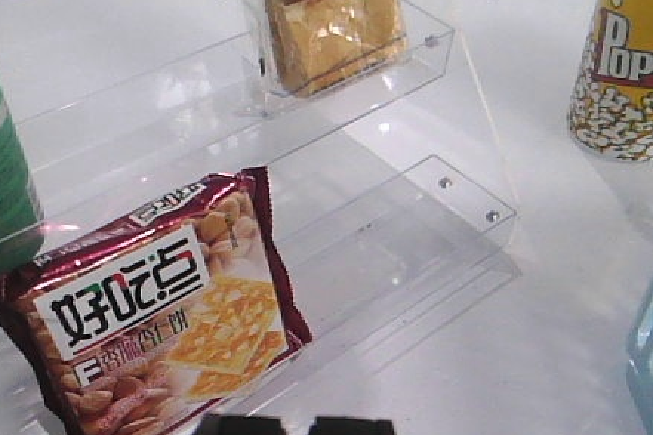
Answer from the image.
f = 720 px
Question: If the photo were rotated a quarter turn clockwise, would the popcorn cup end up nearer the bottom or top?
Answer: Bottom

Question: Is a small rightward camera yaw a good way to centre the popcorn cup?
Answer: Yes

